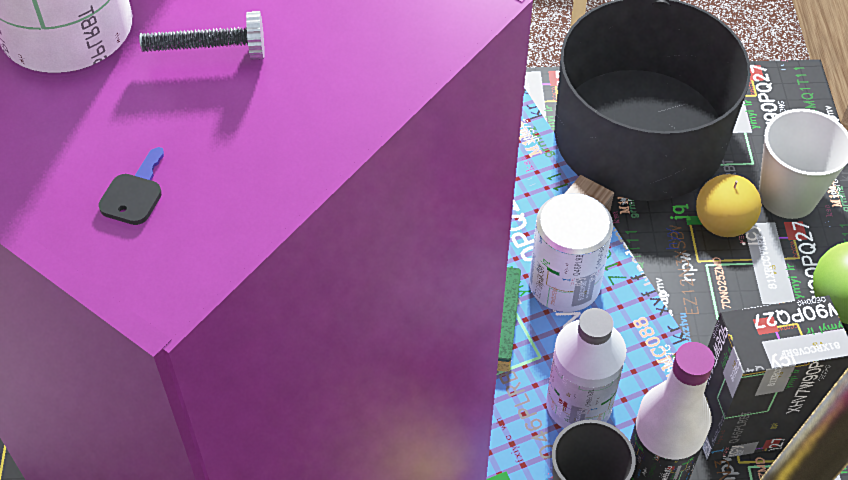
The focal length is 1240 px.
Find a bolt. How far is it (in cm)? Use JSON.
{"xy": [210, 38], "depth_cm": 62.7}
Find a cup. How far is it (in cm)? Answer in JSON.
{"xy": [801, 151], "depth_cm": 134.5}
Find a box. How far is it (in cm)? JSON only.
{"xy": [771, 373], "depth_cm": 104.7}
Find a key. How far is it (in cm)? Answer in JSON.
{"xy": [133, 193], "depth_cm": 58.4}
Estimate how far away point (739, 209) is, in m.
1.278
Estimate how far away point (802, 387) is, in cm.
108.0
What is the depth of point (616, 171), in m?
1.324
